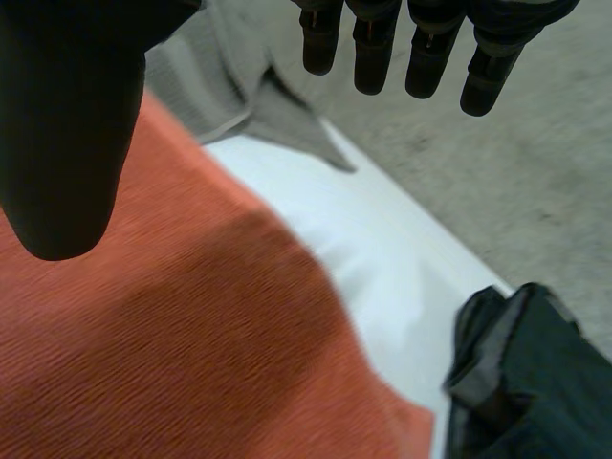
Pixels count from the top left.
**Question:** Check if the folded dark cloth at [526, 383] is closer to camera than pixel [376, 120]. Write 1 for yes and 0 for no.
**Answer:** 1

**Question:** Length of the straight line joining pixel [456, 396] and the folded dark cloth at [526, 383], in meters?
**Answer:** 0.047 meters

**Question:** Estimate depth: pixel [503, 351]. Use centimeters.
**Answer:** 27.2 centimeters

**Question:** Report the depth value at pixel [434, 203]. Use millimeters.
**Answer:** 596 millimeters

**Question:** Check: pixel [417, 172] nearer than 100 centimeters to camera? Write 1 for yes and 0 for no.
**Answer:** 1

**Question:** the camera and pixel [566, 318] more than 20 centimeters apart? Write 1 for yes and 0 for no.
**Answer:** 1

